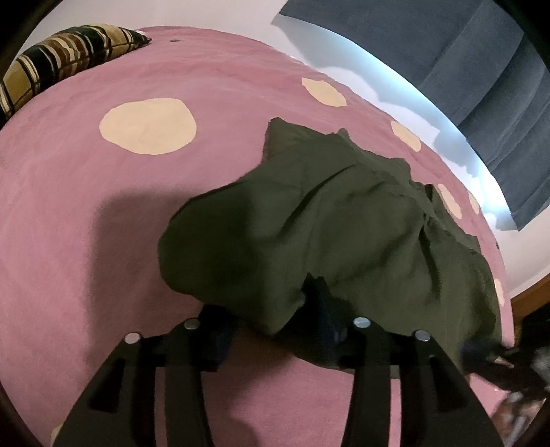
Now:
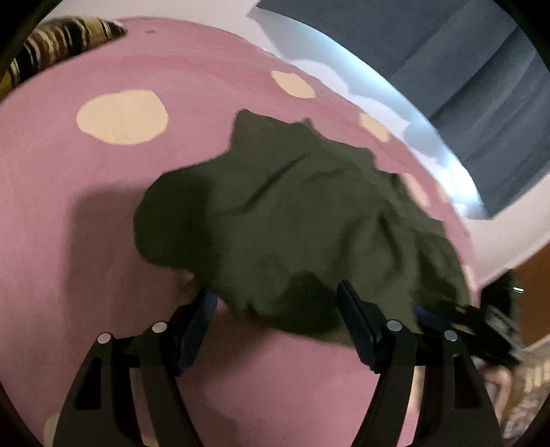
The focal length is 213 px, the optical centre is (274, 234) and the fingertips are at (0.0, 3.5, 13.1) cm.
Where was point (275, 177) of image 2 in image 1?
[314, 191]
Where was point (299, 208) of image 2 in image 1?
[339, 224]
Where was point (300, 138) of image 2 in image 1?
[337, 150]
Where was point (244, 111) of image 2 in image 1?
[277, 120]
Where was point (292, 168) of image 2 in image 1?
[330, 183]
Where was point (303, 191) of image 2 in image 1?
[341, 207]
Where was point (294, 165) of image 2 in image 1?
[333, 179]
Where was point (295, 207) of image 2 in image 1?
[335, 223]
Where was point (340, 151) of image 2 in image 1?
[377, 163]
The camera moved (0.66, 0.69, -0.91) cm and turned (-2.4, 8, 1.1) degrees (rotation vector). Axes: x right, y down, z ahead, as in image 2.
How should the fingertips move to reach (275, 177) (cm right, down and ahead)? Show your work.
Match in image 1: (314, 191)
Lens distortion: small
Without the rotation = (314, 191) rotated by (2.4, -8, -1.1) degrees = (283, 182)
Shift in x = 283 − 275 = 8 px, too small to triangulate
Depth by eye ≈ 16.8 cm
Right of the camera = (x − centre x) × depth ÷ focal length = (275 − 274) × 16.8 ÷ 213 = 0.1 cm
Down from the camera = (y − centre y) × depth ÷ focal length = (177 − 234) × 16.8 ÷ 213 = -4.5 cm
Offset = (right, down, depth) − fingertips = (0.1, -4.5, 16.8) − (0.0, 3.5, 13.1) = (0.1, -8.0, 3.7) cm
If I closed now, would that point be between the fingertips? no
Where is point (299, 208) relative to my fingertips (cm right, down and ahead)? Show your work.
Match in image 1: (339, 224)
Lens distortion: small
Without the rotation = (339, 224) rotated by (2.4, -8, -1.1) degrees = (307, 215)
Shift in x = 307 − 299 = 8 px, too small to triangulate
Depth by eye ≈ 16.6 cm
Right of the camera = (x − centre x) × depth ÷ focal length = (299 − 274) × 16.6 ÷ 213 = 1.9 cm
Down from the camera = (y − centre y) × depth ÷ focal length = (208 − 234) × 16.6 ÷ 213 = -2.0 cm
Offset = (right, down, depth) − fingertips = (1.9, -2.0, 16.6) − (0.0, 3.5, 13.1) = (1.9, -5.5, 3.5) cm
If I closed now, would that point be between the fingertips? no
